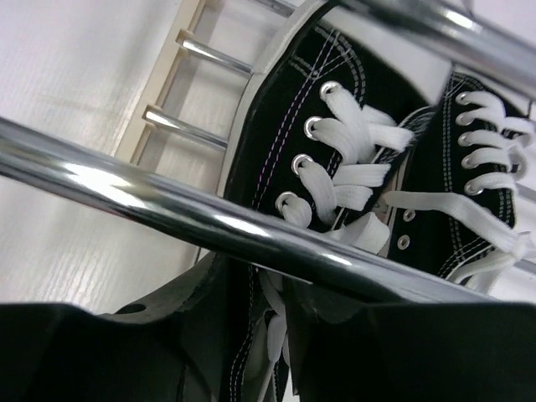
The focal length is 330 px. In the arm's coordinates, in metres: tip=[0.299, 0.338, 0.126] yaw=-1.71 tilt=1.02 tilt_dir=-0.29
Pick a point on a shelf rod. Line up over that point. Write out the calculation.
Shelf rod: pixel (167, 206)
Spot straight below the gripper: (233, 246)
Error right in the picture ≈ -0.035 m
Error up in the picture ≈ 0.011 m
Picture right, in the arm's axes = (cos(yaw), sin(yaw)) = (cos(-1.71), sin(-1.71)) = (-0.139, -0.990)
Picture up, in the arm's axes = (-sin(yaw), cos(yaw)) = (0.990, -0.139)
Move = error right × picture right + error up × picture up = -0.035 × (-0.139, -0.990) + 0.011 × (0.990, -0.139) = (0.016, 0.033) m
New position = tip + move = (0.299, 0.338) + (0.016, 0.033) = (0.315, 0.371) m
Length of the move = √(0.016² + 0.033²) = 0.037 m
Lined up to begin with (within 0.02 m)? 0.037 ≥ 0.02, so no
